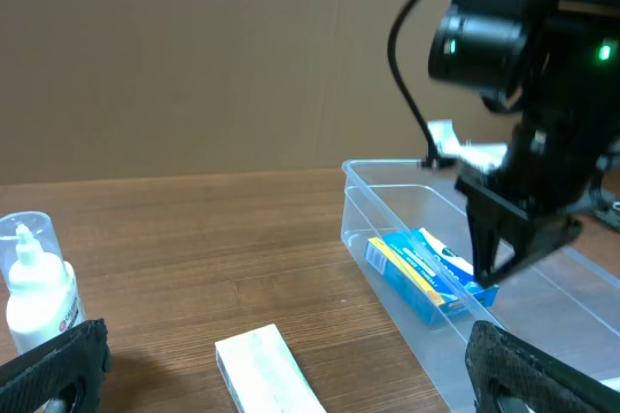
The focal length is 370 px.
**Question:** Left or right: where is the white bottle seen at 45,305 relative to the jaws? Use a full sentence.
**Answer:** The lateral correction needed for the white bottle seen at 45,305 is to the left.

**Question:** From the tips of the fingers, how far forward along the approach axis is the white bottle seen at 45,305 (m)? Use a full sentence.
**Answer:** The approach depth from the fingertips to the white bottle seen at 45,305 is about 0.092 meters.

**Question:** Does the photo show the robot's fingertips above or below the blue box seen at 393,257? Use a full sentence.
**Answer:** In the photo, the robot's fingertips are below the blue box seen at 393,257.

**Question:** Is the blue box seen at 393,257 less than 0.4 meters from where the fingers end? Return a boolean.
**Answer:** true

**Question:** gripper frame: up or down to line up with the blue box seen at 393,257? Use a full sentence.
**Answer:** For pointing at the blue box seen at 393,257, the required vertical shift in the gripper's own frame is down.

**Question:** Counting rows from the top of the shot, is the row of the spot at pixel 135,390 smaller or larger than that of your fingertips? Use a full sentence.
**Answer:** The row number is larger for the spot at pixel 135,390.

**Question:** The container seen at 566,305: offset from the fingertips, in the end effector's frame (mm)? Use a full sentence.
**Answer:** Using the gripper's own axes, the move from the fingertips to the container seen at 566,305 is 233 millimeters right, 139 millimeters down and 173 millimeters forward.

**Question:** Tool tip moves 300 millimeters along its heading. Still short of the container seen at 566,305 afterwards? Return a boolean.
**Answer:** false

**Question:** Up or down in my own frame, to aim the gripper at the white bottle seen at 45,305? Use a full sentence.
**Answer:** In gripper coordinates, the vertical direction toward the white bottle seen at 45,305 is down.

